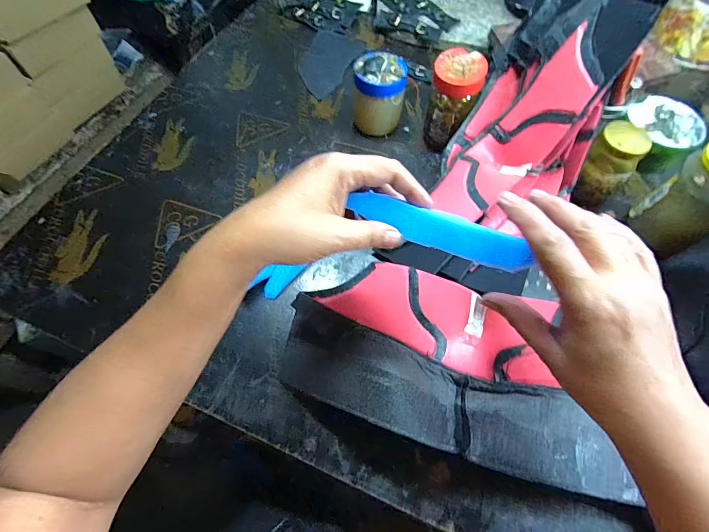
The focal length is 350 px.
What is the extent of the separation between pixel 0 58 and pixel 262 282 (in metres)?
0.79

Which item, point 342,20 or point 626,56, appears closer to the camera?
point 626,56

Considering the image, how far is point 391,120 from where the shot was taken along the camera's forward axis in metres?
0.53

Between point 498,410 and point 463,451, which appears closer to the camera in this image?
point 463,451

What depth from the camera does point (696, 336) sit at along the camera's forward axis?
1.184ft

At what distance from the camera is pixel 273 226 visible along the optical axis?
0.22 m

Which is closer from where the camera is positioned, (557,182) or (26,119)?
(557,182)

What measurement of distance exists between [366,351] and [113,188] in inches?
16.98

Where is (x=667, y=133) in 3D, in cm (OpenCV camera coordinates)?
(42.5, -18.0, 48.0)

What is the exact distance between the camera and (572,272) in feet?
0.67

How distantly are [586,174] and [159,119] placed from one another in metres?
0.63

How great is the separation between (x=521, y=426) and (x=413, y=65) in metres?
0.58

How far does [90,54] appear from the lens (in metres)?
0.87

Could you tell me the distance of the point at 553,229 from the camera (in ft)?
0.70

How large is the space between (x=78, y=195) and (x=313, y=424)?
1.488 ft

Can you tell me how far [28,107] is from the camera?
0.79m

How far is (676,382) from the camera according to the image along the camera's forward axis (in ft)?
0.66

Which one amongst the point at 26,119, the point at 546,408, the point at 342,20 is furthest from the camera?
the point at 26,119

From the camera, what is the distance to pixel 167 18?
85.6 centimetres

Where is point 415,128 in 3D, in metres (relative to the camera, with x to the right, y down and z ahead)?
(0.097, -0.220, 0.566)

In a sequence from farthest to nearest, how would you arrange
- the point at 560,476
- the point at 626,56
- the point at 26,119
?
the point at 26,119 → the point at 626,56 → the point at 560,476

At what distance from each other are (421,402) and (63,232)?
50.3 cm

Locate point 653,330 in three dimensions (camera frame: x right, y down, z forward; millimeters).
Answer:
(169, 36, 201)
